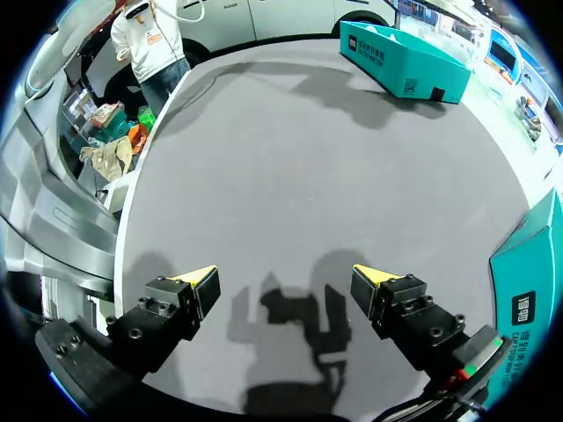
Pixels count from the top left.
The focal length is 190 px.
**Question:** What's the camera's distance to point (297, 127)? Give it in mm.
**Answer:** 310 mm

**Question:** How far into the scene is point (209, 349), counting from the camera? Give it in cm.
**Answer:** 16.1 cm

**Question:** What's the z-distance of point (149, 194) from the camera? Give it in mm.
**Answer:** 287 mm

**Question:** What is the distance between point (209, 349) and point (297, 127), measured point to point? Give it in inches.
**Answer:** 14.3 in

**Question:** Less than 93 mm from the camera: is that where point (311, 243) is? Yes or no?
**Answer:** no

